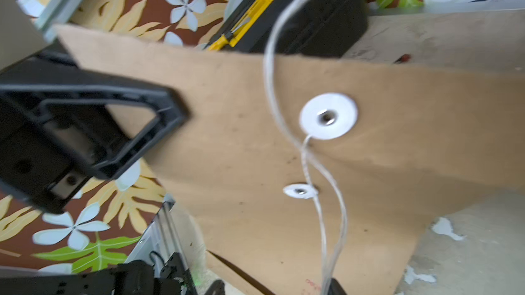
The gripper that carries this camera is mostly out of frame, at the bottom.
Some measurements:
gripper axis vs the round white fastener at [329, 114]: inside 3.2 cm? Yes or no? no
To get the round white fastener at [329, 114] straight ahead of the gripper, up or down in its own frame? It's up in the gripper's frame.
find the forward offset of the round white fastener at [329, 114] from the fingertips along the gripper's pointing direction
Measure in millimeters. Looks like 28 mm.
